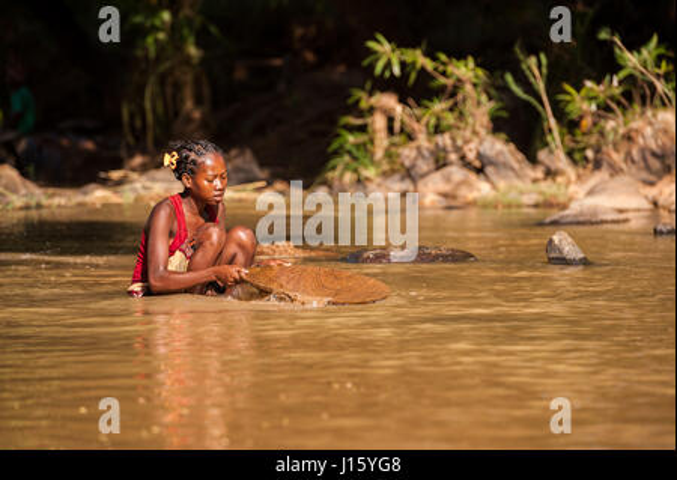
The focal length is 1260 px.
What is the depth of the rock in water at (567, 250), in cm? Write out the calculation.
Endpoints: (547, 259), (588, 259)
True size: about 28.8 cm
Apparent size = 588 - 547 = 41 px
Depth = focal length * true size / apparent size = 1260 * 28.8 / 41 = 885.1 cm
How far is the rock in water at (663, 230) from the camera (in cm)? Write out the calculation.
Endpoints: (652, 229), (675, 229)
True size: about 19.5 cm
Apparent size = 675 - 652 = 23 px
Depth = focal length * true size / apparent size = 1260 * 19.5 / 23 = 1068.3 cm
